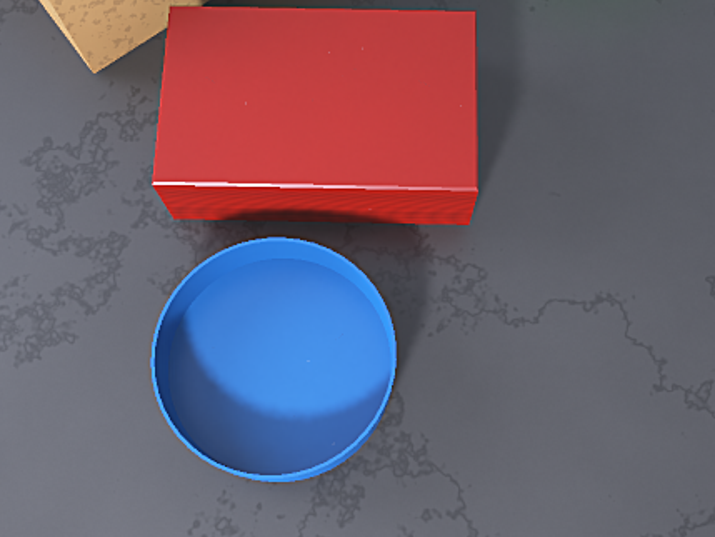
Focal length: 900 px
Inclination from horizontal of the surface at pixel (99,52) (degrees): 90°
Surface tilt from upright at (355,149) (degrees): 90°
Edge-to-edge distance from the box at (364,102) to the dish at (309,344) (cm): 1.4 cm
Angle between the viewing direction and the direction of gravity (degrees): 17°
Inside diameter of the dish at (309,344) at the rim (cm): 7.8 cm
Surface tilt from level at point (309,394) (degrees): 0°
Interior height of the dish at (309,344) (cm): 1.8 cm
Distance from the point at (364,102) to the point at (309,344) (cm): 8.6 cm
